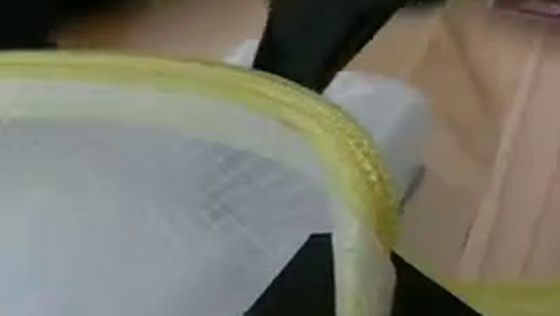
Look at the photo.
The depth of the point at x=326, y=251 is 95 millimetres.
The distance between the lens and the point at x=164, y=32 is 322 millimetres.
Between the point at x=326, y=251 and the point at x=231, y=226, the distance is 41 millimetres.
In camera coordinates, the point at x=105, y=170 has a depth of 144 millimetres.
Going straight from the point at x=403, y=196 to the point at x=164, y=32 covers 154 millimetres.
